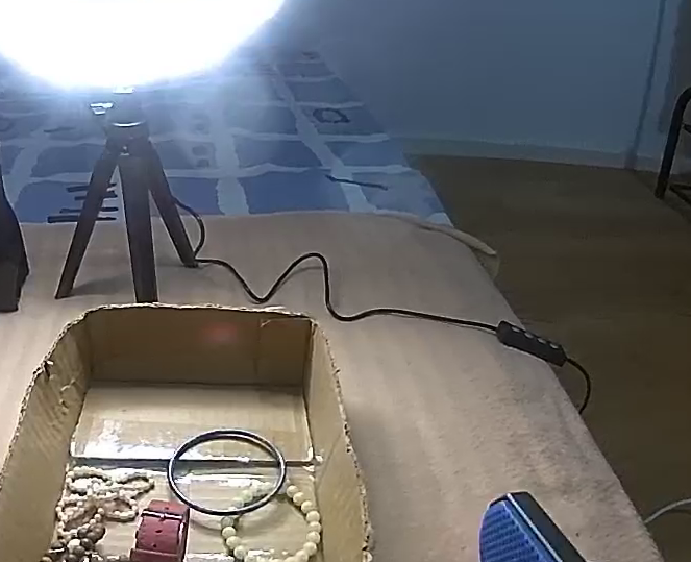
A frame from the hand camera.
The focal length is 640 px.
Quick one: depth of the small tripod located at (138, 205)?
About 47 cm.
Would you say pixel (433, 301) lies more than 40 cm from where the camera is?
Yes.
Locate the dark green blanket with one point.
Dark green blanket not visible.
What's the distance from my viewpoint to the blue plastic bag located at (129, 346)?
Not in view.
How far away from the viewer does pixel (402, 314) sit?
About 56 cm.
Can you see the shallow cardboard box?
Yes.
